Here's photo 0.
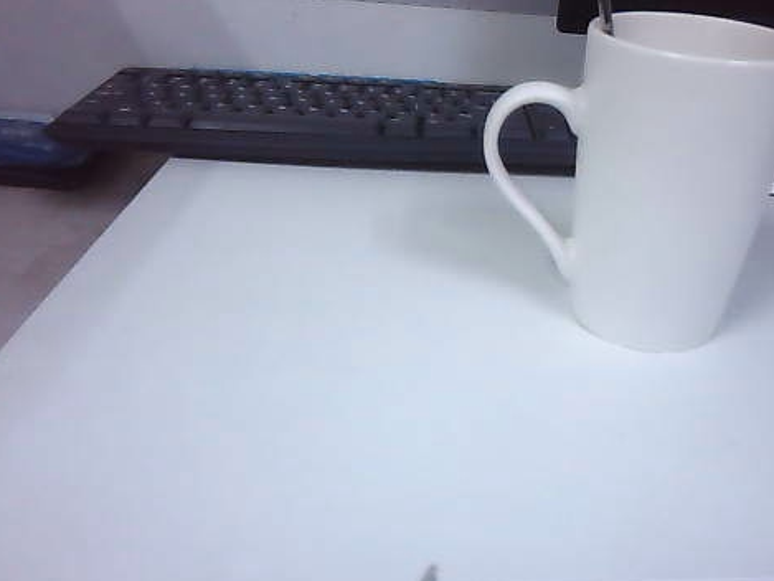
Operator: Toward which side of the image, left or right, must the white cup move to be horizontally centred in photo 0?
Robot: Left
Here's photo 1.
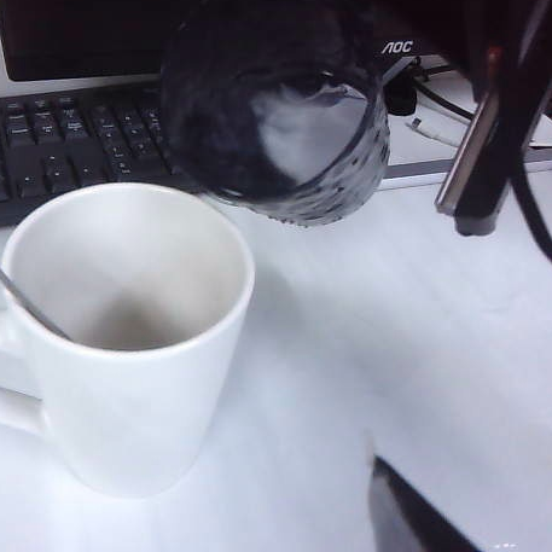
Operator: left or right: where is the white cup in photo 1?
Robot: Left
